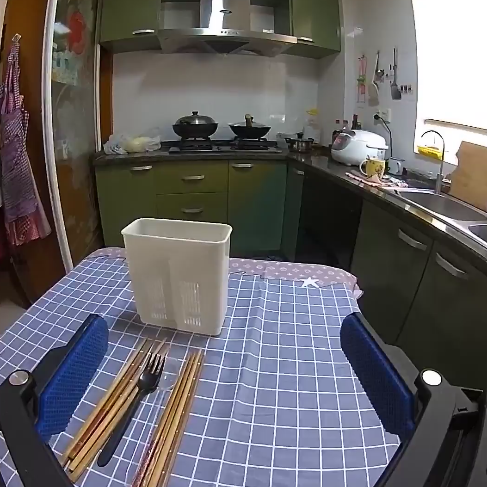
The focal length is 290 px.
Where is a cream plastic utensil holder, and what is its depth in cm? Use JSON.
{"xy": [177, 261], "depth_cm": 36.0}
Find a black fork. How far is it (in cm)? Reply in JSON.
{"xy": [149, 378], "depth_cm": 32.8}
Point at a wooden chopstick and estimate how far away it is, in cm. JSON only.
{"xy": [177, 438], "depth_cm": 25.0}
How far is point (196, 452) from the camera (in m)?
0.23
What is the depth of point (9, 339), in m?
0.35
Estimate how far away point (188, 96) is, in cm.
204.1
